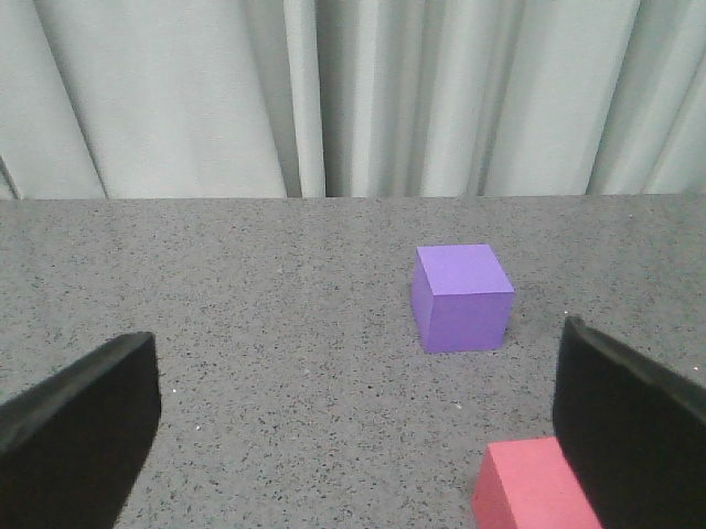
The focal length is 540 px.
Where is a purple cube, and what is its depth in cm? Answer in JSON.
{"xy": [461, 287], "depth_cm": 39.5}
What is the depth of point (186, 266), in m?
0.51
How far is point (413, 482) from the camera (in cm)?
33.3
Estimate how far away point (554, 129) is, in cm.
59.7
